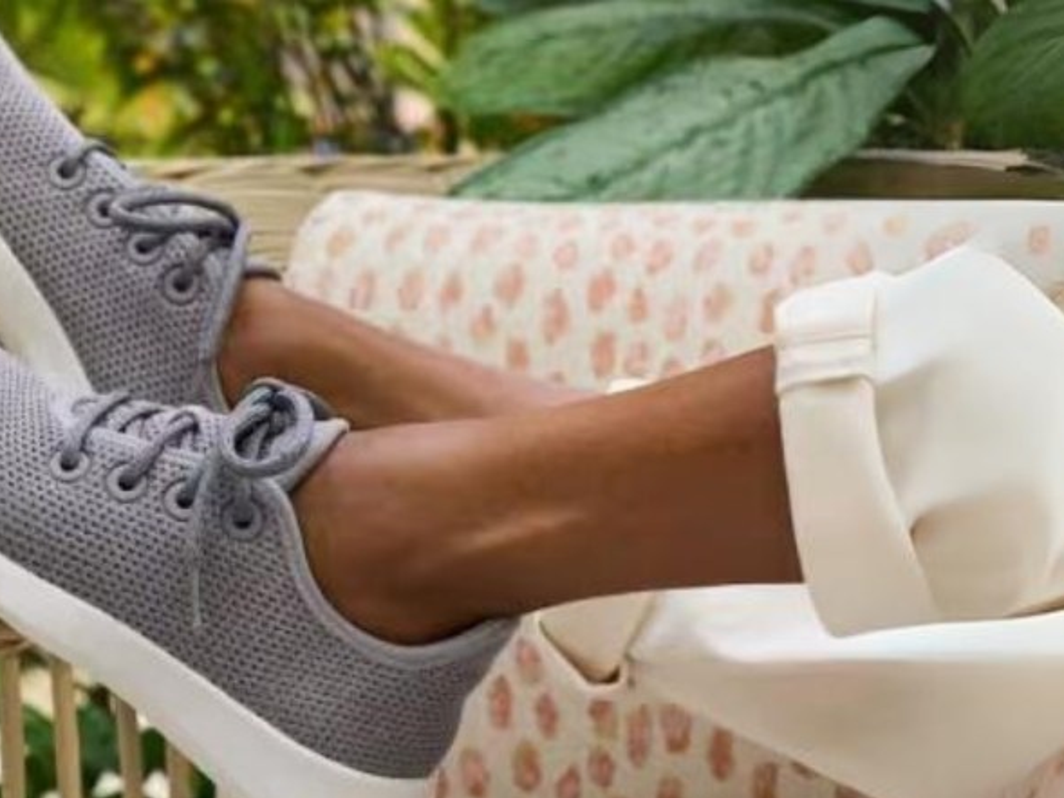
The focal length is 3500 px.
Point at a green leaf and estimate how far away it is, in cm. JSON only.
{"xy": [719, 127], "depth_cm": 155.1}
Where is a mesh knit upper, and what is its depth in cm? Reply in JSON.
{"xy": [154, 562], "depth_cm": 121.9}
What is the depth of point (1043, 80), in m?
1.44
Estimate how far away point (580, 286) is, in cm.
144.4
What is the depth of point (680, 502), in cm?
115.1
